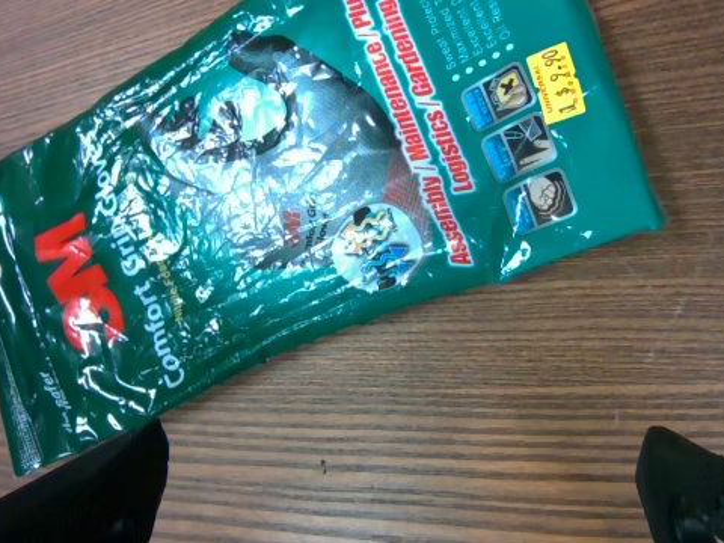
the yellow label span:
21 mm
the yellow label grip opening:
11 mm
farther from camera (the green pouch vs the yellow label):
The green pouch
